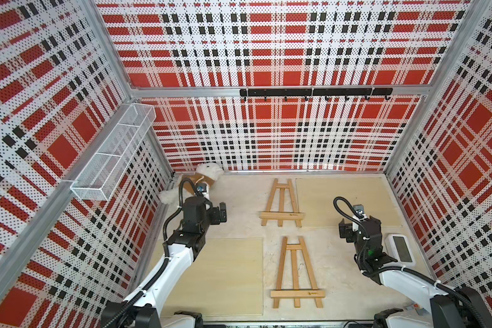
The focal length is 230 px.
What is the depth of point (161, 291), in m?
0.46
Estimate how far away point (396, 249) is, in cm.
89.8
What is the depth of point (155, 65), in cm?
85.0
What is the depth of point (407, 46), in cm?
80.9
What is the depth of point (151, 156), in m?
1.10
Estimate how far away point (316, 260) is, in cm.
91.6
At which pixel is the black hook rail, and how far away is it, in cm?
(326, 92), 90.1 cm
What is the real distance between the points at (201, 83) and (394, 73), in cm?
74.8
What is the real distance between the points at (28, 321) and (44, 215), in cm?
24.7
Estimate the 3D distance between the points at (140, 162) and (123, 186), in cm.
16.3
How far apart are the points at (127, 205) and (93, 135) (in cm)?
29.4
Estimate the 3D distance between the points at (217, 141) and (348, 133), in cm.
64.5
